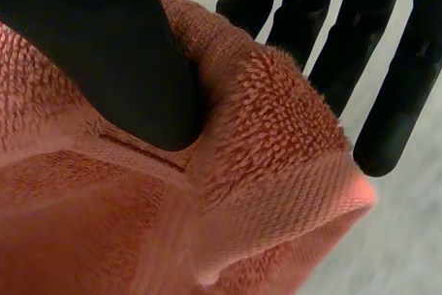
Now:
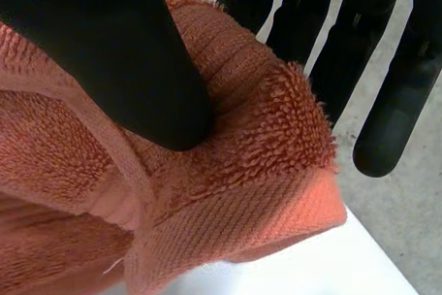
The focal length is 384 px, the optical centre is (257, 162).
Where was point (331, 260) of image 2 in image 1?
out of view
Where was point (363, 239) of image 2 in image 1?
out of view
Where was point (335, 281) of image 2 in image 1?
out of view
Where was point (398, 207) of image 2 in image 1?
out of view
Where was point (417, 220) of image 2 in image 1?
out of view
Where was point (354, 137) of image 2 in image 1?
out of view
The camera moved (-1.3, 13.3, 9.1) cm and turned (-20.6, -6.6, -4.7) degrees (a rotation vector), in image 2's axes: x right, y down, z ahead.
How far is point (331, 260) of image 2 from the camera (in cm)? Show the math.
Same point in image 1: out of view, so can't triangulate
Depth ≈ 41.8 cm
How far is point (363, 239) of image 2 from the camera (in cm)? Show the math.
Same point in image 1: out of view, so can't triangulate
Depth ≈ 55.1 cm
